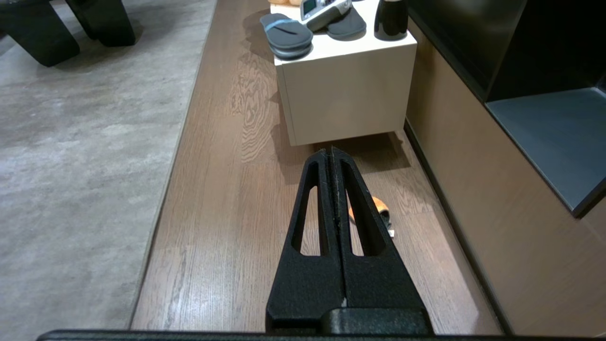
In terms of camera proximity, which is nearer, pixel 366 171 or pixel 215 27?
pixel 366 171

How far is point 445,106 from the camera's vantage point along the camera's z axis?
0.817m

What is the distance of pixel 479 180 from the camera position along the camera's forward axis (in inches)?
27.84

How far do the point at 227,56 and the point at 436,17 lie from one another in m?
1.220

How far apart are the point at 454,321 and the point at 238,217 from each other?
660mm

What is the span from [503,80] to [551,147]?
0.556 ft

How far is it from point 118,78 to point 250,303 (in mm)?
1518

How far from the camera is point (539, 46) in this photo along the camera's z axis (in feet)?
1.859

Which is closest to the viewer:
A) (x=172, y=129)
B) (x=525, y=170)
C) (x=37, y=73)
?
(x=525, y=170)

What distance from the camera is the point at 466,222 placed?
0.790m

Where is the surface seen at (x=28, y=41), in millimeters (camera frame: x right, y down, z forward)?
(-1547, -715, 1736)

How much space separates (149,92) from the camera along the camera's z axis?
1556 mm

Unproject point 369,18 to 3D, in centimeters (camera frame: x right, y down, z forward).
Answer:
(21.6, -45.8, 93.0)

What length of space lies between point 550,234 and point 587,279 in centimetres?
8.3

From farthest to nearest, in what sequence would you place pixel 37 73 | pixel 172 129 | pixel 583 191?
pixel 37 73 > pixel 172 129 > pixel 583 191

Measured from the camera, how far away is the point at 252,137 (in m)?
1.234

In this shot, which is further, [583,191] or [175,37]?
[175,37]

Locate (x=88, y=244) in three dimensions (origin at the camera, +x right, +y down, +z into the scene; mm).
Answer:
(-674, 248, 963)

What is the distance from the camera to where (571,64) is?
595mm

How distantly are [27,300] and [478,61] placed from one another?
52.84 inches

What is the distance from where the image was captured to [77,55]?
196.0cm

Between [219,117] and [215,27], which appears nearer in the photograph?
[219,117]

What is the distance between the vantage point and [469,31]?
0.677 meters
